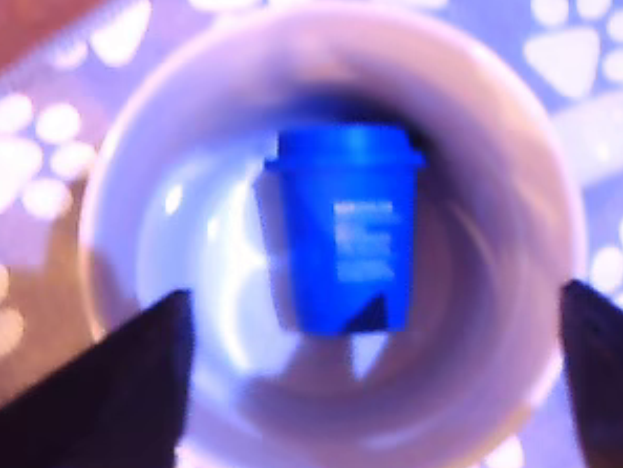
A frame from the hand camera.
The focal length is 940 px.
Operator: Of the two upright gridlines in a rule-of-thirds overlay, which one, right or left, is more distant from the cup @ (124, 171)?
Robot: right
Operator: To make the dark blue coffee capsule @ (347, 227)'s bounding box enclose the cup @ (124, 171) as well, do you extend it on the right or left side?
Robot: left
